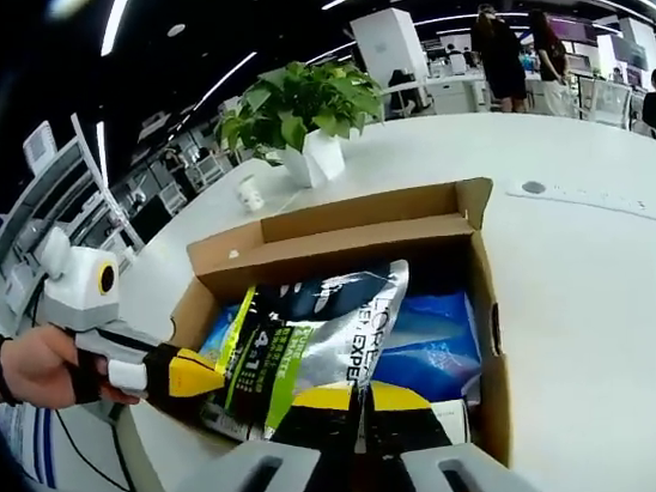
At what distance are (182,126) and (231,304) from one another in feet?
21.314

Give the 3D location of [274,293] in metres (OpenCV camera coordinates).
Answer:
(-0.047, 0.041, 0.215)

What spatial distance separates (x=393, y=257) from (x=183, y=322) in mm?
227

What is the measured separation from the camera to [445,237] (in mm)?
157

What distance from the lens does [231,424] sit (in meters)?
0.165

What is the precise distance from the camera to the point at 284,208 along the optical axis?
56.3 centimetres

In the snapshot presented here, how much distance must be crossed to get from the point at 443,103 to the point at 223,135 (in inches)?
113.21

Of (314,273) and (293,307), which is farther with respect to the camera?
(314,273)

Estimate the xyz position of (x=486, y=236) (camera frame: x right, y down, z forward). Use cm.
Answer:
(18.6, -1.4, 25.8)

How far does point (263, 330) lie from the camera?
18.7 centimetres

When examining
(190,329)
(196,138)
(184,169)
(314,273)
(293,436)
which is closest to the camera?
(293,436)

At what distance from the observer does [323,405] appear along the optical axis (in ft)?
0.274

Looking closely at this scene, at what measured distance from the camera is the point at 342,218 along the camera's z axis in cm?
34.6

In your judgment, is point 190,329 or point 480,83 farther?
point 480,83

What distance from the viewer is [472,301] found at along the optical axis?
14.6 cm

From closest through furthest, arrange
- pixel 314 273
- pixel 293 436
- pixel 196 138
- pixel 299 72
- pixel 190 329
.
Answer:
pixel 293 436, pixel 314 273, pixel 190 329, pixel 299 72, pixel 196 138

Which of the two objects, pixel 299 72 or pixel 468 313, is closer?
pixel 468 313

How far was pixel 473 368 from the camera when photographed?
0.370 ft

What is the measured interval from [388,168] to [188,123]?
6.345 meters

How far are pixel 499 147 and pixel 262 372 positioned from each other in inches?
22.95

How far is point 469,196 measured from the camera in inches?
7.61

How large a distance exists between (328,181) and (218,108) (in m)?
6.209

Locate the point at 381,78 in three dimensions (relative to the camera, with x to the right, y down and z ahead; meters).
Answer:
(0.981, -3.528, 4.367)
